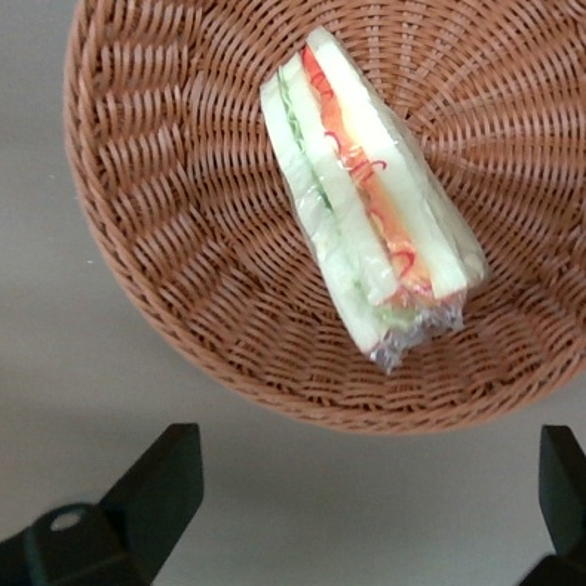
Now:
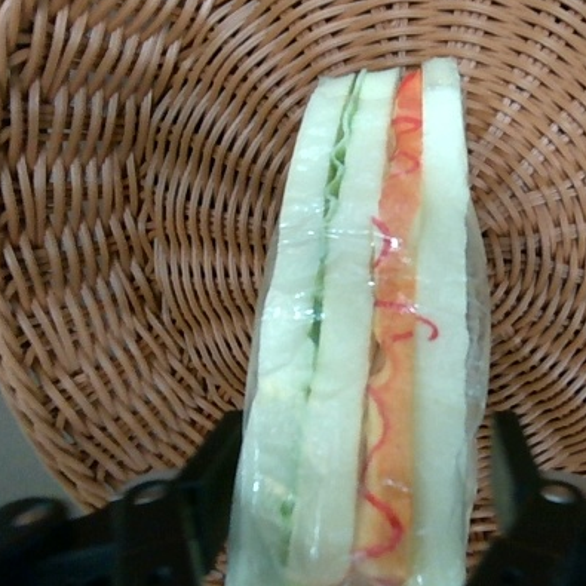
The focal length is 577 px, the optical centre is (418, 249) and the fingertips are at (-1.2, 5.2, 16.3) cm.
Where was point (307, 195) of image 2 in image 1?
[287, 146]
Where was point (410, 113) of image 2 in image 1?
[316, 71]
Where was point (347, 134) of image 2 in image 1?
[289, 103]
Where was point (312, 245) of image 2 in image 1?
[303, 167]
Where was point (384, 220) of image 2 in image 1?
[329, 129]
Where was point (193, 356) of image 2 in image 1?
[298, 303]
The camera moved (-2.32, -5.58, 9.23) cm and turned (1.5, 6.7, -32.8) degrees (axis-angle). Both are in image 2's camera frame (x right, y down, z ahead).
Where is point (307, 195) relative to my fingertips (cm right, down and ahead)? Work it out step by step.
Same point in image 1: (287, 146)
Lens distortion: small
With the camera's turn undone = (287, 146) rotated by (-1.5, -6.7, 32.8) degrees = (294, 84)
Parallax in y = 84 - 195 = -111 px
Pixels from centre = 84 - 249 = -165 px
Depth = (focal length * move down - pixels from centre * move ahead) / parallax = (577 * (-5.58) - (-165) * 9.23) / (-111) = (-3219.66 - (-1522.95)) / (-111) = -1696.71 / (-111) = 15.3 cm
Right of the camera = (x - centre x) * depth / focal length = (307 - 418) * 15.3 / 577 = -2.9 cm
Down from the camera = (y - centre y) * depth / focal length = (195 - 249) * 15.3 / 577 = -1.4 cm
Offset = (right, down, depth) - fingertips = (-2.9, -1.4, 15.3) - (-1.2, 5.2, 16.3) = (-1.7, -6.6, -1.0) cm
Between the fingers? no
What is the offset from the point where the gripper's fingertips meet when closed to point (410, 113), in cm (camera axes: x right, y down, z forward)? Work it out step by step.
Same point in image 1: (316, 71)
Lens distortion: small
With the camera's turn undone = (316, 71) rotated by (-1.5, -6.7, 32.8) degrees = (361, 38)
Parallax in y = 38 - 113 = -75 px
Pixels from centre = 38 - 249 = -211 px
Depth = (focal length * move down - pixels from centre * move ahead) / parallax = (577 * (-5.58) - (-211) * 9.23) / (-75) = (-3219.66 - (-1947.53)) / (-75) = -1272.13 / (-75) = 17.0 cm
Right of the camera = (x - centre x) * depth / focal length = (410 - 418) * 17.0 / 577 = -0.2 cm
Down from the camera = (y - centre y) * depth / focal length = (113 - 249) * 17.0 / 577 = -4.0 cm
Offset = (right, down, depth) - fingertips = (-0.2, -4.0, 17.0) - (-1.2, 5.2, 16.3) = (1.0, -9.2, 0.7) cm
Between the fingers? no
